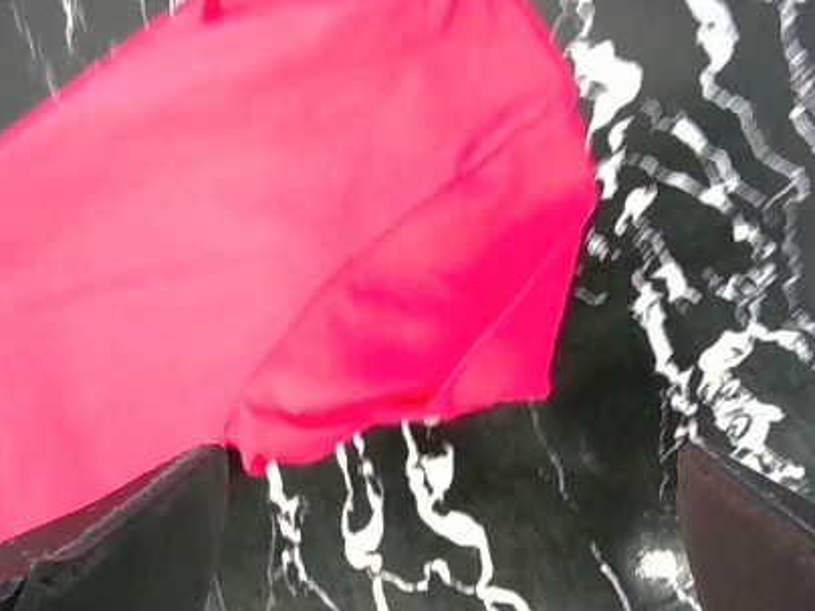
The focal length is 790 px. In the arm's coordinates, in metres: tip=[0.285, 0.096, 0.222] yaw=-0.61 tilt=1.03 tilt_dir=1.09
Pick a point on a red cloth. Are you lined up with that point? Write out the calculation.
Red cloth: at (291, 228)
Going straight down, the gripper lands at: (560, 473)
Offset right in the picture ≈ -0.118 m
Offset up in the picture ≈ 0.114 m
Picture right, in the arm's axes = (cos(yaw), sin(yaw)) = (cos(-0.61), sin(-0.61)) = (0.820, -0.573)
Picture up, in the arm's axes = (-sin(yaw), cos(yaw)) = (0.573, 0.820)
Move = offset right × picture right + offset up × picture up = -0.118 × (0.820, -0.573) + 0.114 × (0.573, 0.820) = (-0.031, 0.161) m
Target = tip + move = (0.285, 0.096) + (-0.031, 0.161) = (0.254, 0.257) m
Distance to move = √((-0.031)² + 0.161²) = 0.164 m
Lined up (within 0.02 m)? 0.164 ≥ 0.02, so no
